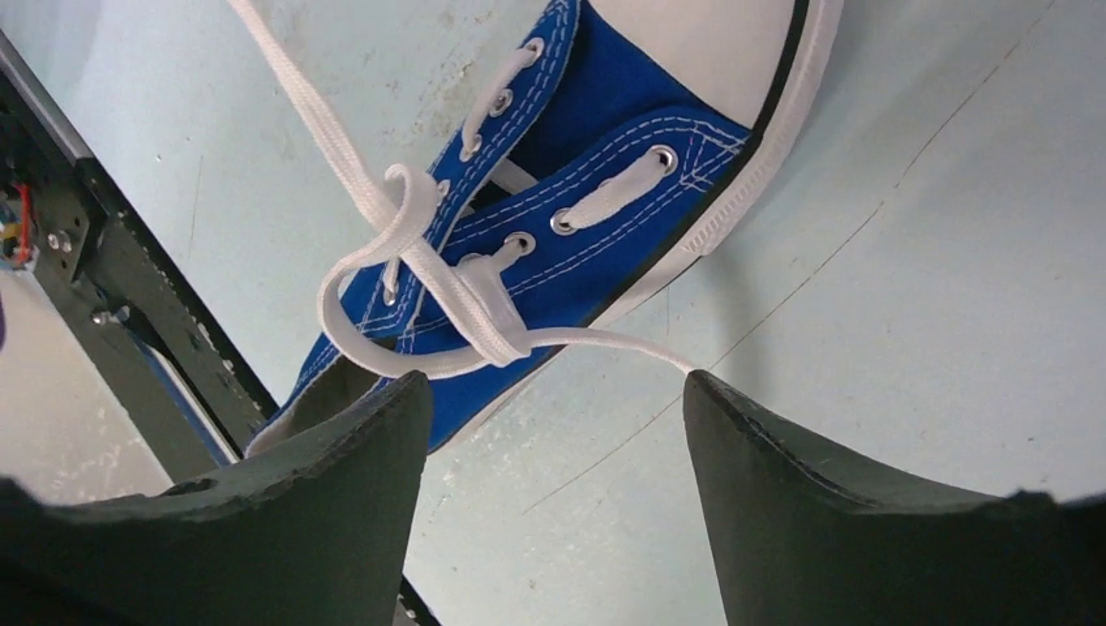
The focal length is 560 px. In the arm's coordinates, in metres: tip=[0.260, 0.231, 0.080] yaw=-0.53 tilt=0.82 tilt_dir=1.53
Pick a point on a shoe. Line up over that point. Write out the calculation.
Shoe: at (604, 168)
Where the gripper would land: (644, 328)
Gap right in the image ≈ 0.002 m
Gap up in the image ≈ 0.057 m
Image right, in the arm's axes = (cos(yaw), sin(yaw)) = (cos(-0.53), sin(-0.53)) = (0.863, -0.506)
Image up, in the arm's axes = (-sin(yaw), cos(yaw)) = (0.506, 0.863)
Move = gap right · image right + gap up · image up = 0.002 · (0.863, -0.506) + 0.057 · (0.506, 0.863) = (0.031, 0.048) m
Goal = tip + move = (0.260, 0.231) + (0.031, 0.048) = (0.291, 0.279) m
Length of the move = √(0.031² + 0.048²) = 0.057 m
Already lined up (within 0.02 m)? 0.057 ≥ 0.02, so no
